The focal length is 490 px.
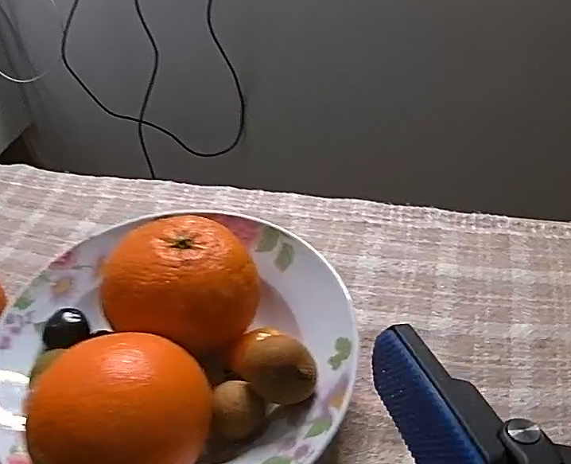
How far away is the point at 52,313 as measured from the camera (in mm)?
240

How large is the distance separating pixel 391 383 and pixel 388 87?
0.500 m

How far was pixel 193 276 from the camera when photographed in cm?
20.4

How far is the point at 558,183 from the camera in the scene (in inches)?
22.91

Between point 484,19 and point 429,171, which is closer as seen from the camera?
point 484,19

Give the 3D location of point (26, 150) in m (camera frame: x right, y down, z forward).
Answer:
(-0.438, -0.136, 0.743)

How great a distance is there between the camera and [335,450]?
0.663ft

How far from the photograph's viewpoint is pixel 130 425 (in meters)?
0.146

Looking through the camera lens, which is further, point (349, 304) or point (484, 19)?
point (484, 19)

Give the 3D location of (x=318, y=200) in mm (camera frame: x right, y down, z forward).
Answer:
(22, -20, 326)

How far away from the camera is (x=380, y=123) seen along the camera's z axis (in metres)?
0.592

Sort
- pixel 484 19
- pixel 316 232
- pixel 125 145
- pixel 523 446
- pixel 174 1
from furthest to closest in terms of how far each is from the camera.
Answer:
pixel 125 145 → pixel 174 1 → pixel 484 19 → pixel 316 232 → pixel 523 446

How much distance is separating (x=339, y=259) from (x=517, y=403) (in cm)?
13.3

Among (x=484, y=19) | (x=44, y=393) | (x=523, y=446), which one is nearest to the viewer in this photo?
(x=523, y=446)

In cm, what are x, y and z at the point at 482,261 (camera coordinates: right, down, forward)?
(11.7, 1.9, 27.3)

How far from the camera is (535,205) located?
0.613 m

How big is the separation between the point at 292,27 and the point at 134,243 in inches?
15.84

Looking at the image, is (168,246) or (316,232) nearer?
(168,246)

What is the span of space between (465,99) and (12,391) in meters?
0.537

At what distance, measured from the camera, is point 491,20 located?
1.537 ft

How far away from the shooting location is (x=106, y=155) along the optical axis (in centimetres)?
72.9

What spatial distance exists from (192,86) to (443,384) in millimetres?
576

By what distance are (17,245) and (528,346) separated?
1.094 ft
